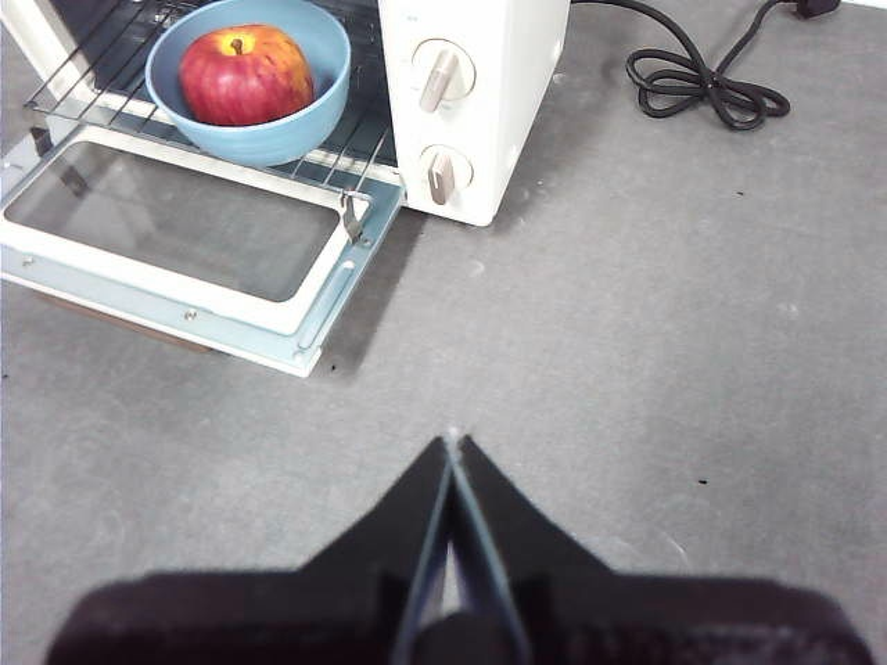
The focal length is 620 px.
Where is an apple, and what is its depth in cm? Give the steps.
Pixel: (247, 76)
Edge pixels: (182, 90), (306, 60)
Span in pixels = sqrt((306 - 182)^2 + (90 - 60)^2) = 128 px
Actual span: about 7.3 cm
Depth = focal length * actual span / span in pixels = 620 * 7.3 / 128 = 35.4 cm
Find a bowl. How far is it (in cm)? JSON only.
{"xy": [279, 136], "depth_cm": 35.4}
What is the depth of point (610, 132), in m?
0.55
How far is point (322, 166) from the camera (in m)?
0.47
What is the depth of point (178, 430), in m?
0.41
